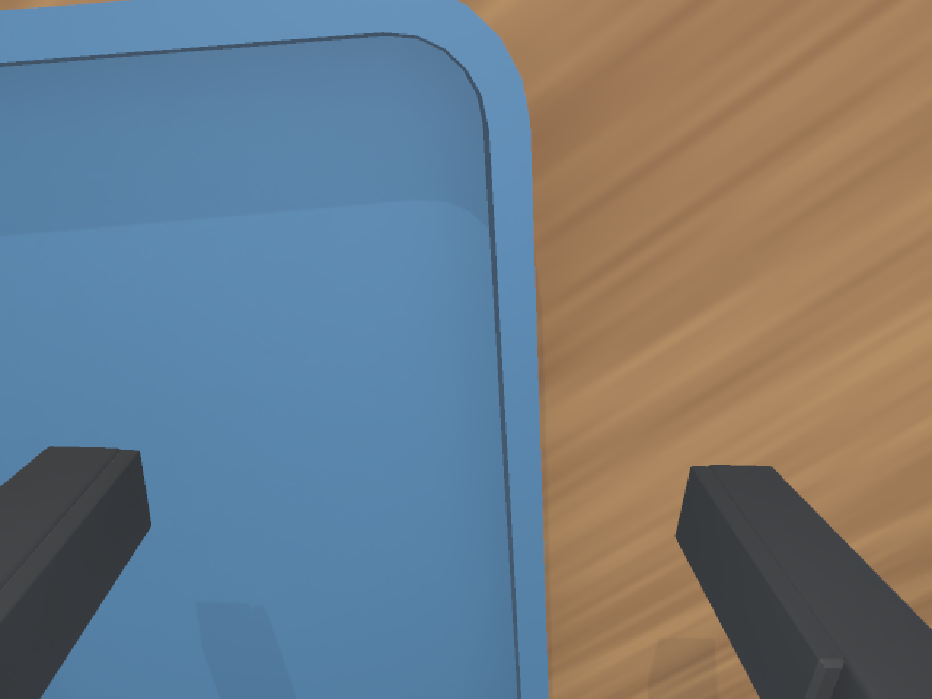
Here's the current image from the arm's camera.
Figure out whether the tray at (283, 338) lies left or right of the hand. Left.
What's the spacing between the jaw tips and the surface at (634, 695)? 7.8 cm.
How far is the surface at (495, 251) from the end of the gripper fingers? 3.1 cm.
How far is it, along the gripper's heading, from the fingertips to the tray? 1.6 cm.
